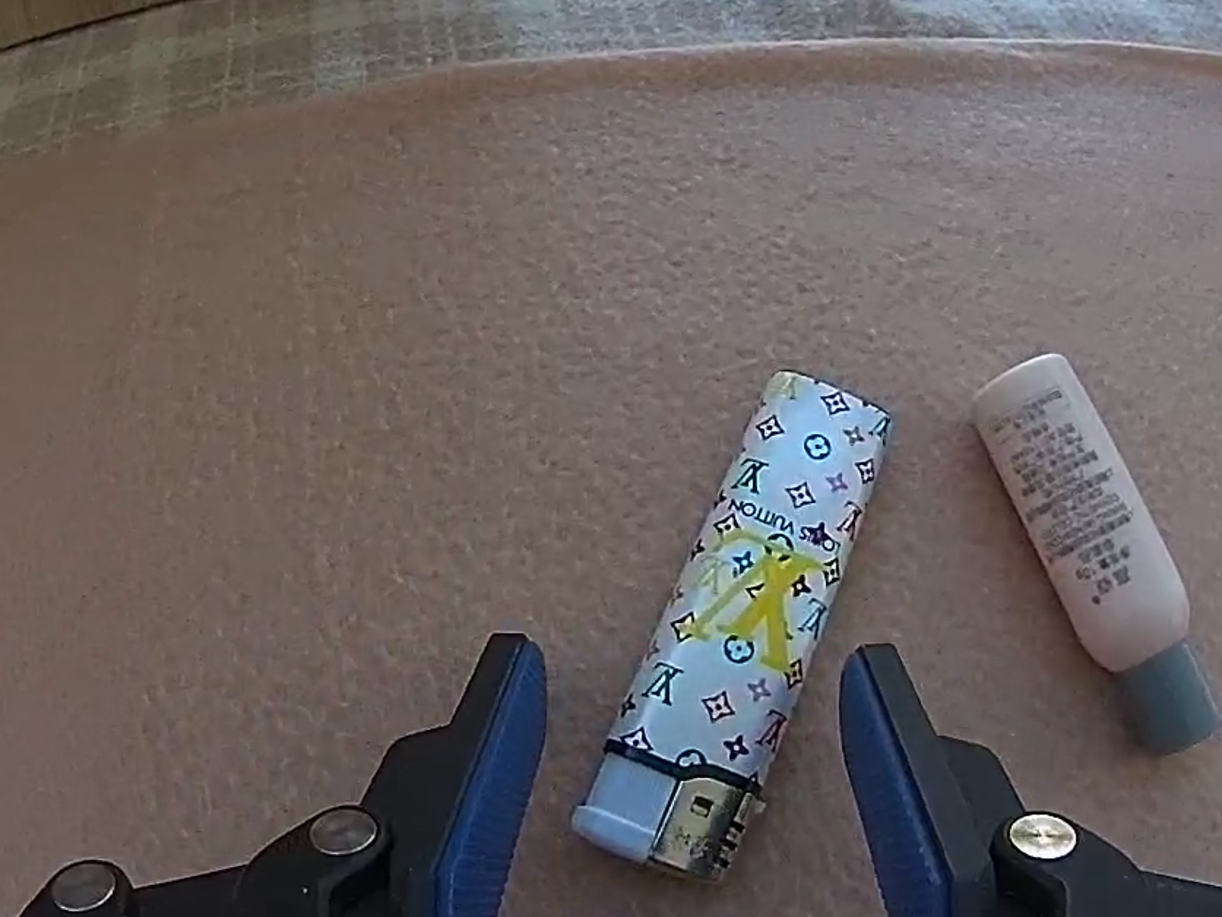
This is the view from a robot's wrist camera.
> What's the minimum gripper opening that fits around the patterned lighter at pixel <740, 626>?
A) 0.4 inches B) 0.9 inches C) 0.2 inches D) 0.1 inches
B)
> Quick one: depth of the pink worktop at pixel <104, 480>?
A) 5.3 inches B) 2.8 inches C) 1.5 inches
A)
